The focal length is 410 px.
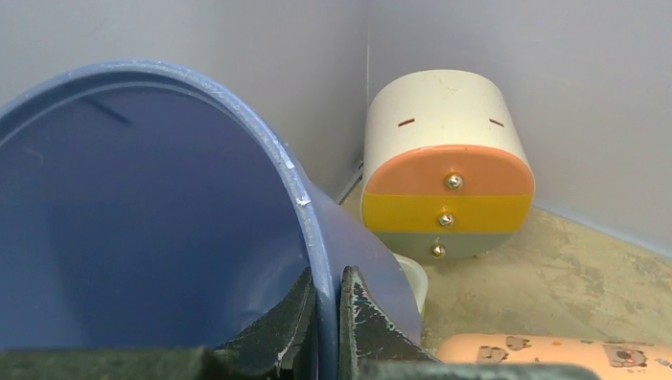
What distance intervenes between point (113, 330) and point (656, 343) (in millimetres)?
674

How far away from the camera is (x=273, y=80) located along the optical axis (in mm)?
544

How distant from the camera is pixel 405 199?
53.9cm

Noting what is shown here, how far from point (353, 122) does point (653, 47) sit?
0.46 meters

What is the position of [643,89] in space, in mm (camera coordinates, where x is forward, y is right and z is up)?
(527, 408, 134)

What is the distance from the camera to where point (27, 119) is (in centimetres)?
21.6

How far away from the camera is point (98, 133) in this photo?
22.7 centimetres

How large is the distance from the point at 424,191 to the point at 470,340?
197mm

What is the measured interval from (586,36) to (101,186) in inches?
22.86

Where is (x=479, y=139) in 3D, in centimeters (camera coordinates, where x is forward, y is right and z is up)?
(48.3, 17.1, 6.0)

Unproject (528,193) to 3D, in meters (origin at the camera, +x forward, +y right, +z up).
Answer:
(0.518, 0.248, -0.005)

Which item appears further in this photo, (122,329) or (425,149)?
(425,149)

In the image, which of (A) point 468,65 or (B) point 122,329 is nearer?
(B) point 122,329

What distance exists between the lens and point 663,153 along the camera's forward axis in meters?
0.56

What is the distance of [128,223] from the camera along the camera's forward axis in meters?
0.26

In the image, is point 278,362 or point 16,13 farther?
point 16,13

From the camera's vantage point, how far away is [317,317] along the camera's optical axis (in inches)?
4.43

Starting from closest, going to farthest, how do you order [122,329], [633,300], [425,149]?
[122,329] → [425,149] → [633,300]

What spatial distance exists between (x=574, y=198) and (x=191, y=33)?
0.63m

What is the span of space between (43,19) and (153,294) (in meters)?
0.21

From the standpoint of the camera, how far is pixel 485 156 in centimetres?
47.8

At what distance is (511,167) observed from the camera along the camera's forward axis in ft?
1.60

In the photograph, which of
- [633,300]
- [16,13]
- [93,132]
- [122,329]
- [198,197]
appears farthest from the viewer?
[633,300]
